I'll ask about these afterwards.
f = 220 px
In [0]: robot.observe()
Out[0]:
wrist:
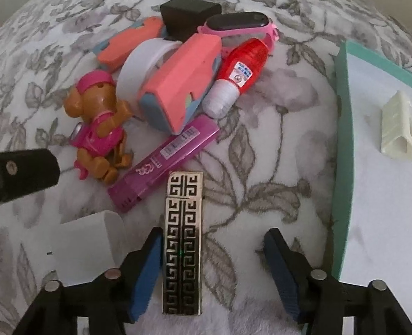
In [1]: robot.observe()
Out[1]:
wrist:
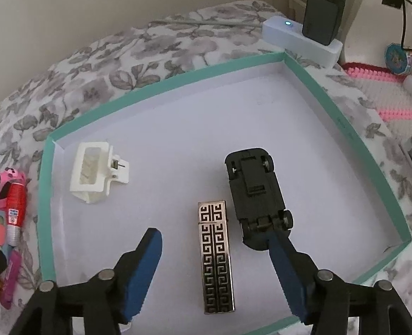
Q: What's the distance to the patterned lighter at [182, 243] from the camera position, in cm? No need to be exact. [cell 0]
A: 11 cm.
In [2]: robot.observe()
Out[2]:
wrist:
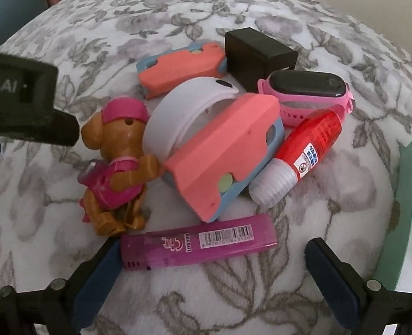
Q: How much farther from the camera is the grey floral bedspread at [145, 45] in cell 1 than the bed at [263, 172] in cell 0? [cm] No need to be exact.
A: 18 cm.
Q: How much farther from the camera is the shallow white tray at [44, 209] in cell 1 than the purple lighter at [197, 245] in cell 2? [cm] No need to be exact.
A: 6 cm.
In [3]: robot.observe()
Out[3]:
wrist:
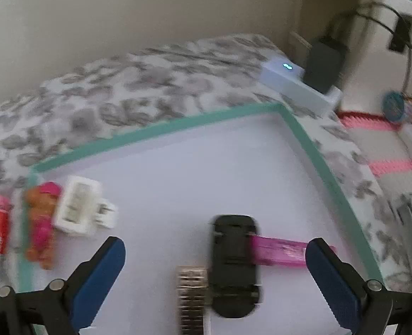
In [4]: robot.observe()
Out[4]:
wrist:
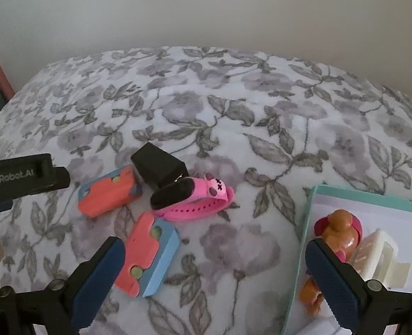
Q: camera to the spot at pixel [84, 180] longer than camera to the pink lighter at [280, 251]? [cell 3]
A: Yes.
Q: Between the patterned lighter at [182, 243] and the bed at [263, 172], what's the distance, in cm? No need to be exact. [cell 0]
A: 6 cm.
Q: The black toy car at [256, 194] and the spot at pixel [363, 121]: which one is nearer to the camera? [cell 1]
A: The black toy car at [256, 194].
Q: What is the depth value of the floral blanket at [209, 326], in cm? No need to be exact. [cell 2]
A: 9 cm.
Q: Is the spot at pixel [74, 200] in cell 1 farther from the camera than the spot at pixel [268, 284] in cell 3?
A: Yes.
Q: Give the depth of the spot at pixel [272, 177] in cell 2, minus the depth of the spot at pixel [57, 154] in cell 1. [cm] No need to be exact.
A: -10 cm.
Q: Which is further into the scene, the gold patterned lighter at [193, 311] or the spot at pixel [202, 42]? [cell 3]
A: The spot at pixel [202, 42].
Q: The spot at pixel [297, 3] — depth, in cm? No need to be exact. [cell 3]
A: 36 cm.
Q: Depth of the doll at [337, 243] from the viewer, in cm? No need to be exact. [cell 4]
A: 12 cm.
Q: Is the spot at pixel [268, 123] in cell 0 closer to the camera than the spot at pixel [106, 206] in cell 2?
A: No.
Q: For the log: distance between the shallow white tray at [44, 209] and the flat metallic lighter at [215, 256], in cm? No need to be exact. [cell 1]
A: 16 cm.
